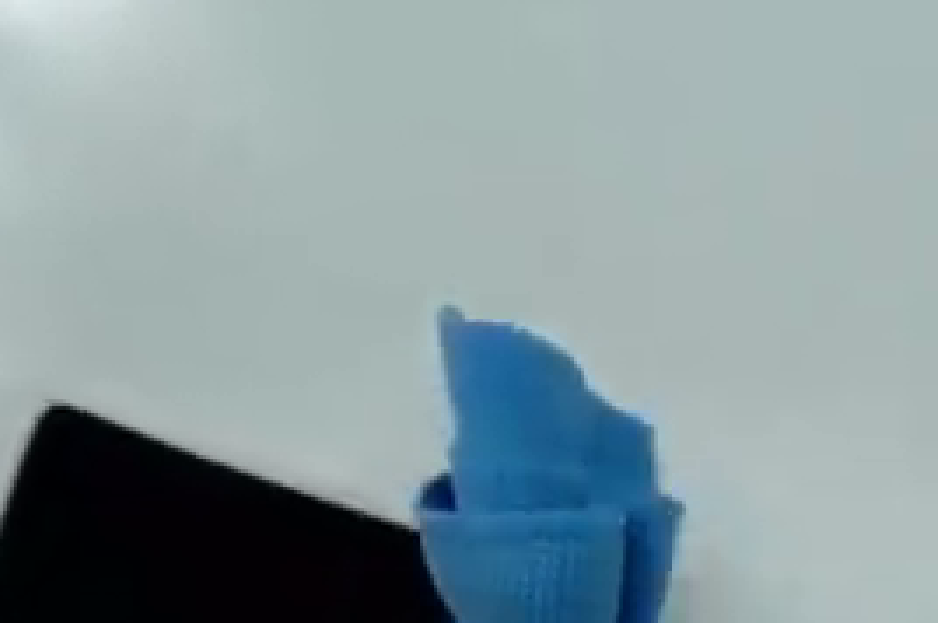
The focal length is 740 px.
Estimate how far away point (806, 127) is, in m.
0.205
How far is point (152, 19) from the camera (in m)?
0.338
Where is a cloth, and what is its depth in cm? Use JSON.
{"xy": [551, 523], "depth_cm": 9.6}
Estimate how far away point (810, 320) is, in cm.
18.3
